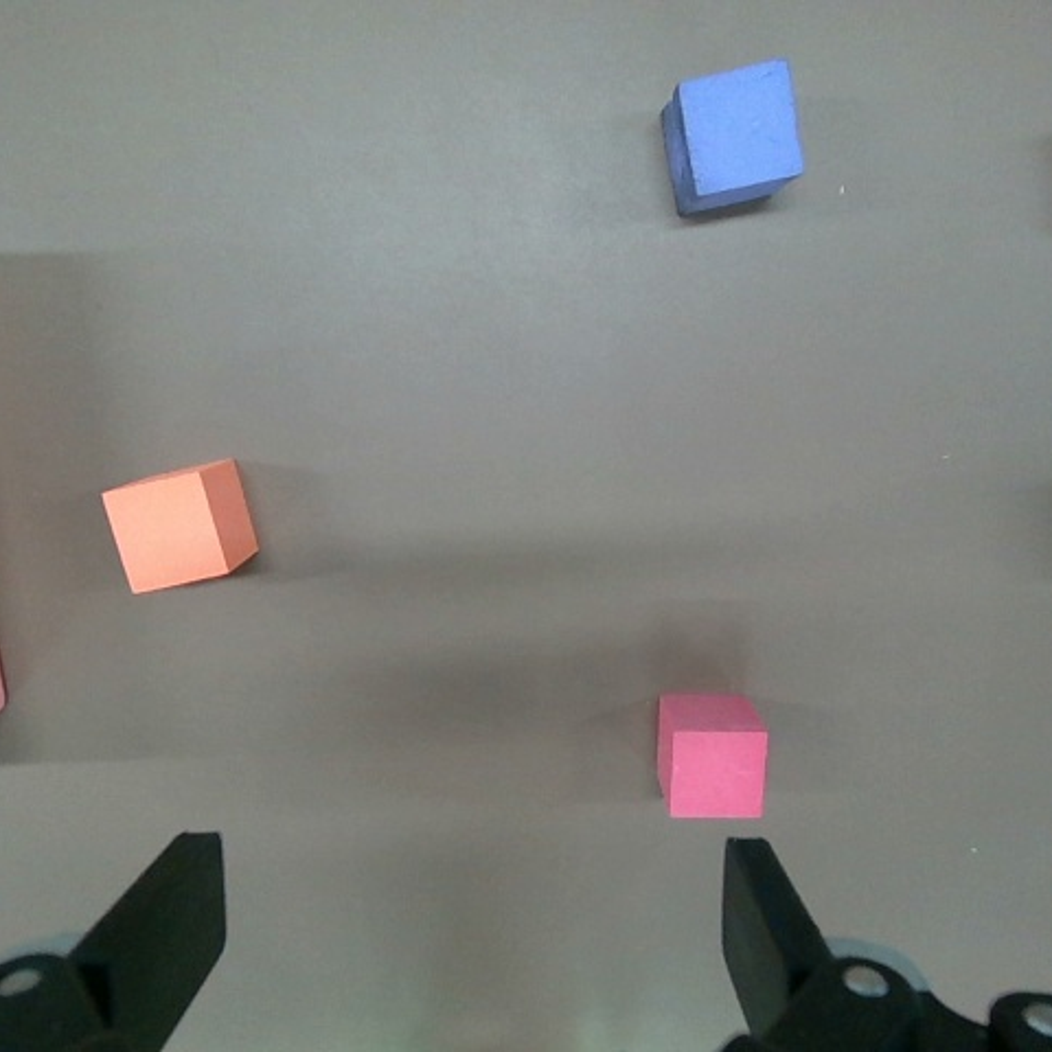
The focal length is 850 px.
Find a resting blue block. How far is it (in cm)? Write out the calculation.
Position in the image: (726, 121)
Edge pixels: (667, 149), (796, 124)
Span in pixels = sqrt((796 - 667)^2 + (149 - 124)^2) = 131 px
Actual span ≈ 7.0 cm
Distance = focal length * actual span / span in pixels = 850 * 7.0 / 131 = 45.4 cm
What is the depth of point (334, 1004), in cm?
62.6
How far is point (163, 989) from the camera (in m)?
0.127
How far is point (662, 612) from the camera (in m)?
0.563
